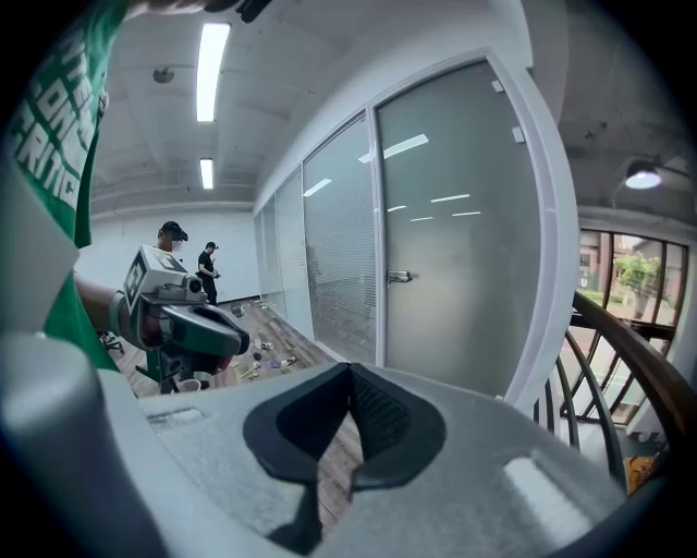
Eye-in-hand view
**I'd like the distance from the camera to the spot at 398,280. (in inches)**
It's 43.2 in away.

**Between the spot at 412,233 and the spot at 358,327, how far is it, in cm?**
Roughly 91.5 cm.

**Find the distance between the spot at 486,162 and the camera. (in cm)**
58.6 cm or so.

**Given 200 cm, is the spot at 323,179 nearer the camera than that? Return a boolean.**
true

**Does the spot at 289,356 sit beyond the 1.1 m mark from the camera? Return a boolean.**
true

